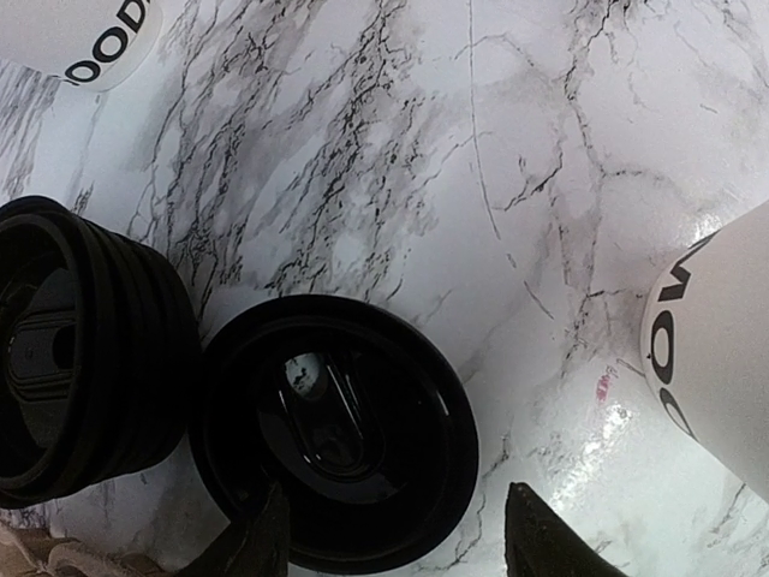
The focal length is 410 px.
Would the centre of the photo get closer to the cup if the cup were nudged slightly leftward? no
Nudging the cup sideways with fingers on its left side in the camera's view: toward the gripper or away from the gripper? toward the gripper
